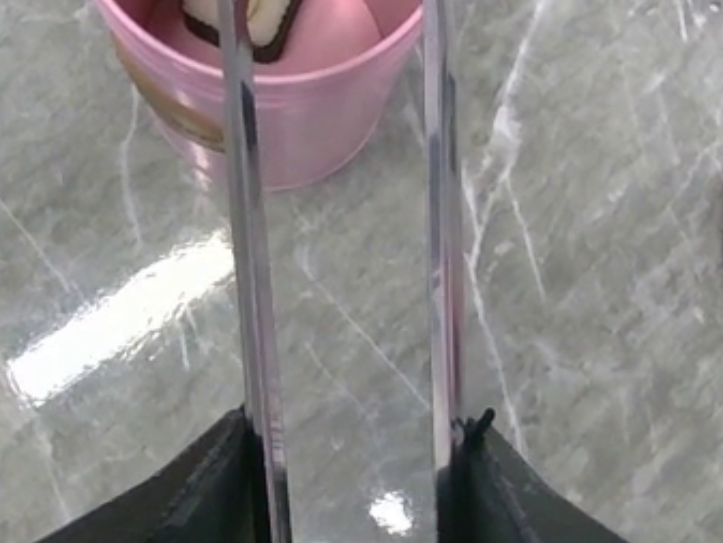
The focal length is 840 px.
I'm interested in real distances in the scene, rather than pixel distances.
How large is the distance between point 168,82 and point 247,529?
0.15m

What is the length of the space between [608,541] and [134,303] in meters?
0.30

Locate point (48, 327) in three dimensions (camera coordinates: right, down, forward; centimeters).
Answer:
(-13.1, 2.4, 35.7)

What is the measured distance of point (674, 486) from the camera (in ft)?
1.26

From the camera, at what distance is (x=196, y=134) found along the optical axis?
11.50 inches

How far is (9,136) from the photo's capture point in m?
0.36

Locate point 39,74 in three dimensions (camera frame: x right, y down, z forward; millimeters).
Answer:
(-135, -83, 366)

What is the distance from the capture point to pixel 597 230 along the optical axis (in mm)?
388

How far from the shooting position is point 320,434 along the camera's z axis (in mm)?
366

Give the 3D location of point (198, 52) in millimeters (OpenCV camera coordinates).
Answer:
(-68, -92, 366)

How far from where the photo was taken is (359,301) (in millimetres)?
373

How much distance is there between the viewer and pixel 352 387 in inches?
14.55

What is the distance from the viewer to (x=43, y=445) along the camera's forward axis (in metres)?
0.35

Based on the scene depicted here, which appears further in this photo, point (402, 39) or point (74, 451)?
point (74, 451)

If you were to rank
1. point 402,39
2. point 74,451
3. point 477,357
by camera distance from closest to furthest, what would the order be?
point 402,39
point 74,451
point 477,357

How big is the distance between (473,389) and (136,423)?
148 mm

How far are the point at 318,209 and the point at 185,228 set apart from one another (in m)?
0.06

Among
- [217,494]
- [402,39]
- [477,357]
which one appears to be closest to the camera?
[217,494]

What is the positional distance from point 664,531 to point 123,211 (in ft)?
0.94

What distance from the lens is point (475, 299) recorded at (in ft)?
1.24

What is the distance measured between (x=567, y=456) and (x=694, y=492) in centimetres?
6.6

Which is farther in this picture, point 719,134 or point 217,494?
point 719,134

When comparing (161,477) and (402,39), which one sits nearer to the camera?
(161,477)
